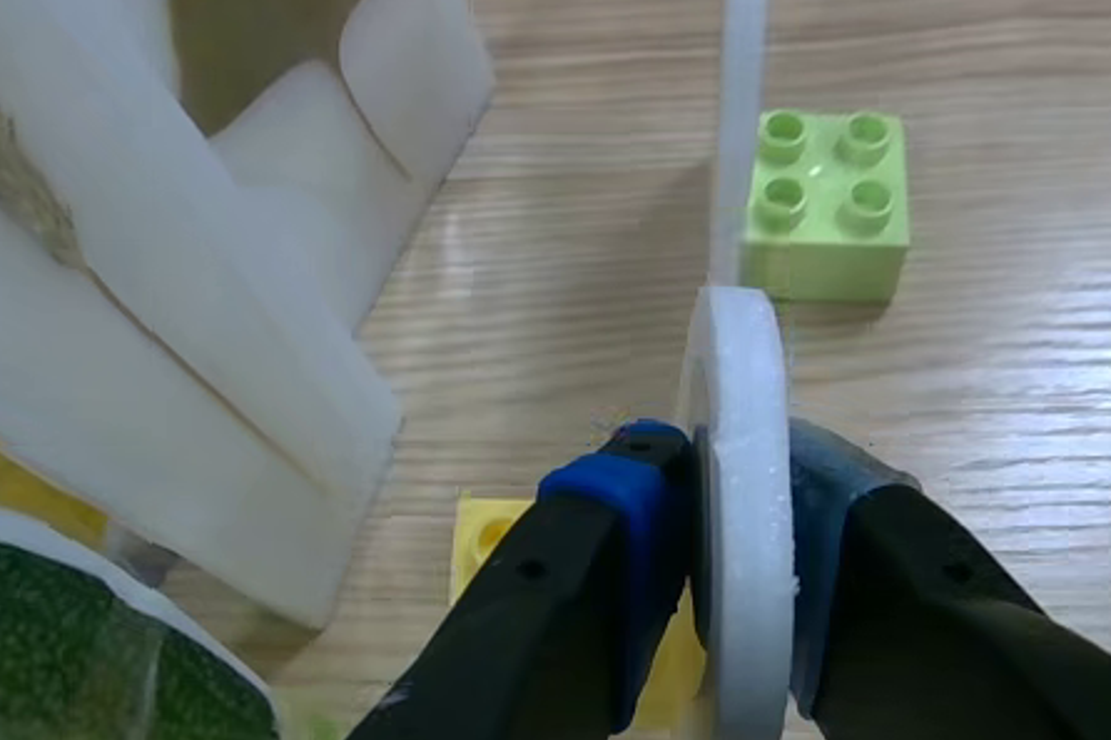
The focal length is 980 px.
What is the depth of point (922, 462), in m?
0.181
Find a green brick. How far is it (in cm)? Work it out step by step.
Pixel: (825, 213)
Opposite edges: (824, 301), (829, 114)
Size in the image = sqrt((829 - 824)^2 + (301 - 114)^2) = 187 px
True size: about 3.7 cm
Depth = focal length * true size / size in the image = 980 * 3.7 / 187 = 19.4 cm
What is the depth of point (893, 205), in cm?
17.9
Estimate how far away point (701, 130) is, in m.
0.219
